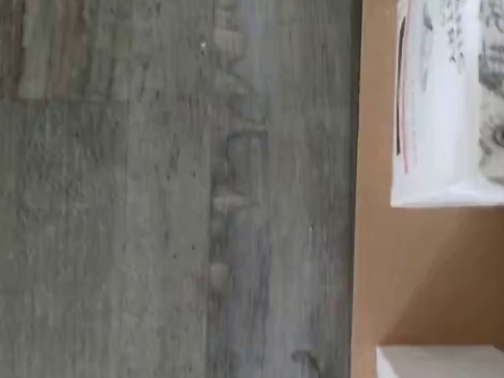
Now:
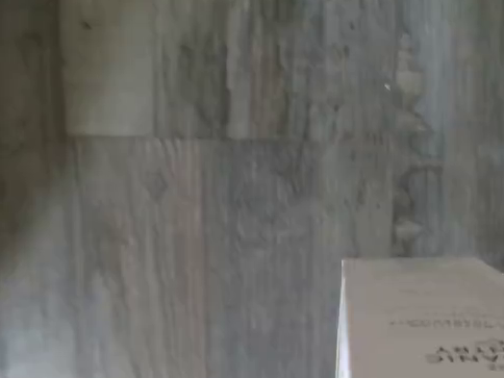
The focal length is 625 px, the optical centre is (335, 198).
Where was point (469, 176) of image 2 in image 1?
[297, 142]
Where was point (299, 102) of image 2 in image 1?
[104, 59]
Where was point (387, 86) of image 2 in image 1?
[204, 45]
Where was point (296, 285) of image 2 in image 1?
[93, 267]
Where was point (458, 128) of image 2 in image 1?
[283, 90]
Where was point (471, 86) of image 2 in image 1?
[295, 46]
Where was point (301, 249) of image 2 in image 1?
[101, 224]
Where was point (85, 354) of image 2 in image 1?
out of view
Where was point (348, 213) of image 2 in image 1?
[158, 183]
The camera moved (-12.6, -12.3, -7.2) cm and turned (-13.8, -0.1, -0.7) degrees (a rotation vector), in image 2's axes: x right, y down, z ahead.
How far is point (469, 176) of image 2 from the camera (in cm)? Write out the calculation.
Same point in image 1: (297, 142)
Lens distortion: small
Corrected for the turn = (297, 142) rotated by (13.8, 0.1, 0.7) degrees = (298, -17)
Disparity in y = -17 - 176 = -193 px
Pixels from centre = -17 - 198 = -215 px
Depth = (focal length * move down - pixels from centre * move ahead) / disparity = (625 * (-12.3) - (-215) * (-7.2)) / (-193) = (-7687.5 - 1548) / (-193) = -9235.5 / (-193) = 47.9 cm
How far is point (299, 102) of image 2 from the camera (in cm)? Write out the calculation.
Same point in image 1: (104, 59)
Lens distortion: small
Corrected for the turn = (104, 59) rotated by (13.8, 0.1, 0.7) degrees = (87, -114)
Disparity in y = -114 - 102 = -216 px
Pixels from centre = -114 - 198 = -312 px
Depth = (focal length * move down - pixels from centre * move ahead) / disparity = (625 * (-12.3) - (-312) * (-7.2)) / (-216) = (-7687.5 - 2246.4) / (-216) = -9933.9 / (-216) = 46.0 cm
